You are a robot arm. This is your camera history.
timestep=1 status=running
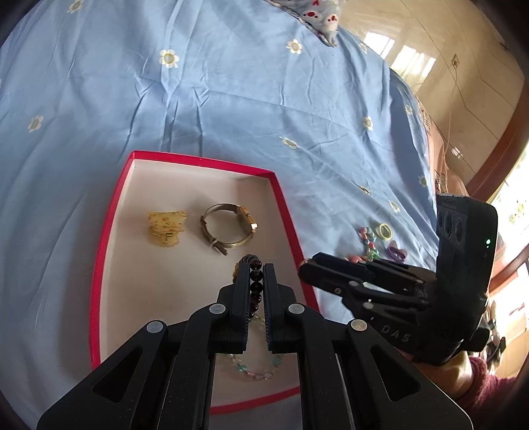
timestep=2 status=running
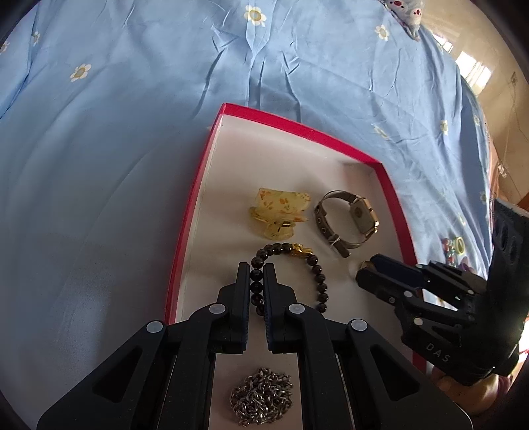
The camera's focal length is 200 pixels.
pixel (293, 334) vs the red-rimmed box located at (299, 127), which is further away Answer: The red-rimmed box located at (299, 127)
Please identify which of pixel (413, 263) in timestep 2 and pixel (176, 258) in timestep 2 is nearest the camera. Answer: Pixel (176, 258) in timestep 2
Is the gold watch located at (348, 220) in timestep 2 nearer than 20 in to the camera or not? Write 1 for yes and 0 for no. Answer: 1
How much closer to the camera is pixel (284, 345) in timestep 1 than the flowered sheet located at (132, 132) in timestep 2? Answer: 4.2 in
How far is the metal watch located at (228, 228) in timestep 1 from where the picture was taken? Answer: Approximately 9.6 in
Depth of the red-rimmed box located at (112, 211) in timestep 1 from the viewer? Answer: Approximately 6.8 in
